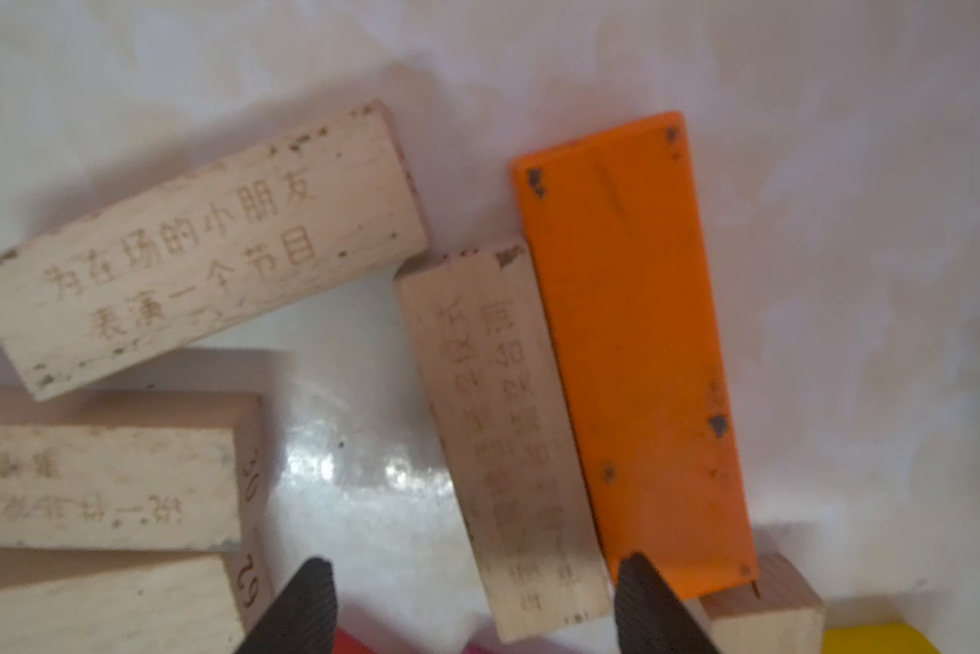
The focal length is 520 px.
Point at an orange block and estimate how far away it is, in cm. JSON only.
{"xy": [632, 347], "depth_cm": 9.4}
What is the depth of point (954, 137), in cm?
10.1
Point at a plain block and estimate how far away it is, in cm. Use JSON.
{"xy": [495, 420], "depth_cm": 9.7}
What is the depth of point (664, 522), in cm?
10.2
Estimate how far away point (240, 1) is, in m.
0.092
